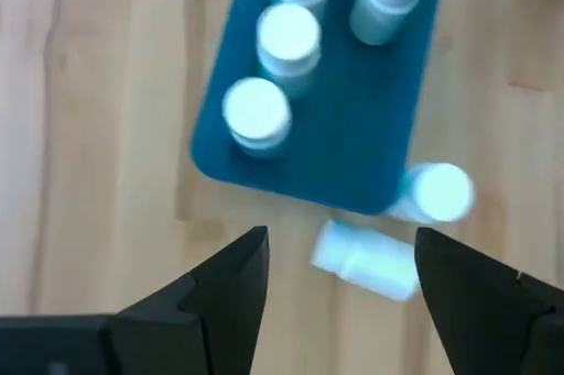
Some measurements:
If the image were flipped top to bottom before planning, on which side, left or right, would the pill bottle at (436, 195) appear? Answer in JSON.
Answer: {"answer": "right"}
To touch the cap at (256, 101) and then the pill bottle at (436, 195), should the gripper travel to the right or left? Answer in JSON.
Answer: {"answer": "right"}
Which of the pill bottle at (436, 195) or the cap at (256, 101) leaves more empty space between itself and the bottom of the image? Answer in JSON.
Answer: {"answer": "the cap"}
